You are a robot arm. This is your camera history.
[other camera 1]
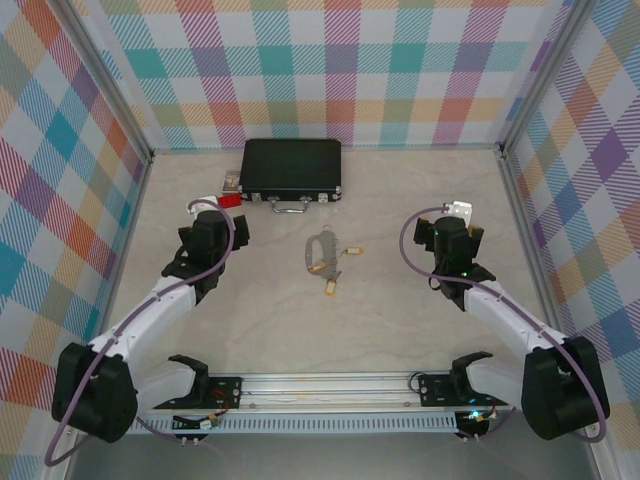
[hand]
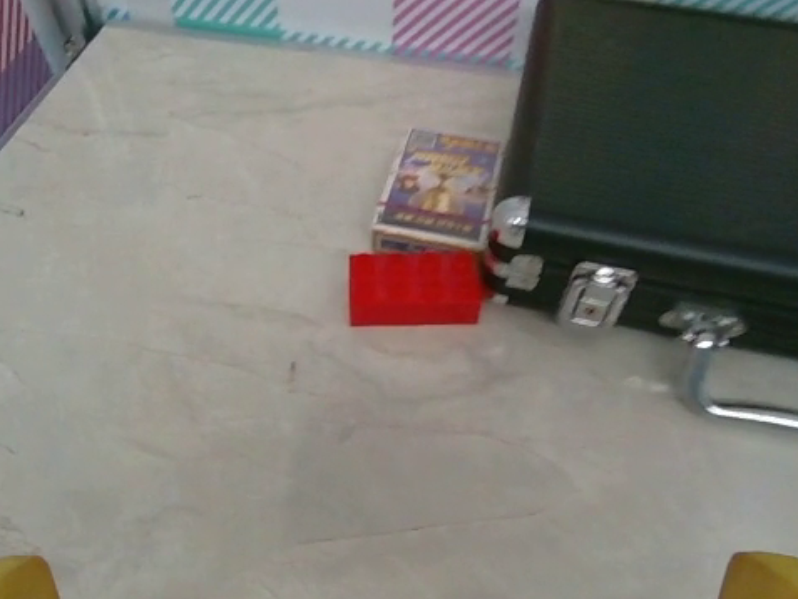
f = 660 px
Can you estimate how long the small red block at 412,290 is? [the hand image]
approx. 2.6 in
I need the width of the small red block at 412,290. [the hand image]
approx. 1.5 in
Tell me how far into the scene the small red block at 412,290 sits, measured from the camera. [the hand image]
approx. 12.4 in
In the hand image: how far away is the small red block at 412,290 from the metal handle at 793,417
approx. 7.0 in
